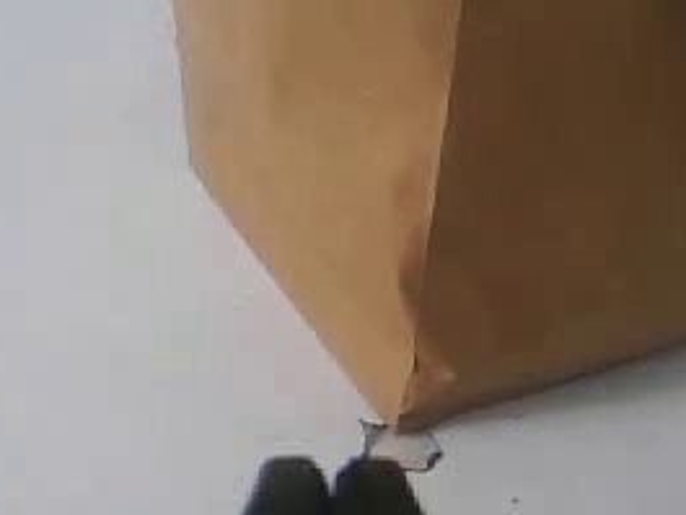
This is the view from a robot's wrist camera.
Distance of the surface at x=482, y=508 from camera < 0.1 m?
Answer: No
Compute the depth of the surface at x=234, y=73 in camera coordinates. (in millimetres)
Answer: 333 mm
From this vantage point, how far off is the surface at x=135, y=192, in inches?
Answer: 16.1 in
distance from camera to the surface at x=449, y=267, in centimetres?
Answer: 29.0 cm
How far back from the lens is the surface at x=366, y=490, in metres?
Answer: 0.110 m
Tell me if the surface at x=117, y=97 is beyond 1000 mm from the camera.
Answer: No
